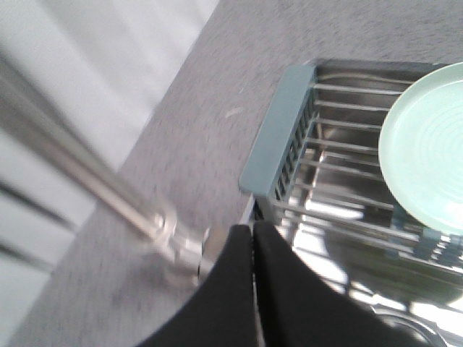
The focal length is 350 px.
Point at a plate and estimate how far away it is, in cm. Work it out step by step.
Position in the image: (422, 130)
Edges: (421, 79), (421, 221)
Apparent size = 221 − 79 = 142 px
Real size ≈ 15.4 cm
Distance = focal length × real size / apparent size = 350 × 15.4 / 142 = 38.0 cm
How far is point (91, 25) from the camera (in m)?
0.398
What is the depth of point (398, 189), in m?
0.380
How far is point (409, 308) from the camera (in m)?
0.407
